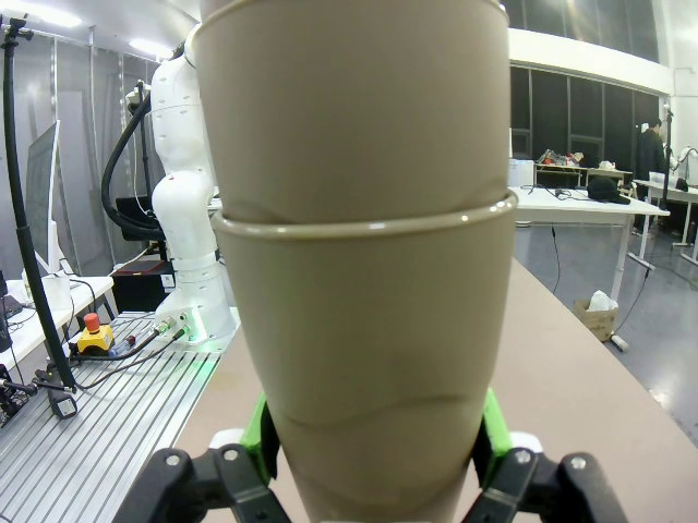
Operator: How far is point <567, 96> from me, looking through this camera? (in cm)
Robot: 534.2 centimetres
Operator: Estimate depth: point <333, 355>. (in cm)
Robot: 7.6 centimetres
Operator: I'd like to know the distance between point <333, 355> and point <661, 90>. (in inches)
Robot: 321.1 inches
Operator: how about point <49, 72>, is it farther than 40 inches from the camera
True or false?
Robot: True
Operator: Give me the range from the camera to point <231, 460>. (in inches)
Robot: 3.6 inches
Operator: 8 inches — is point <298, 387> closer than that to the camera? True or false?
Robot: True
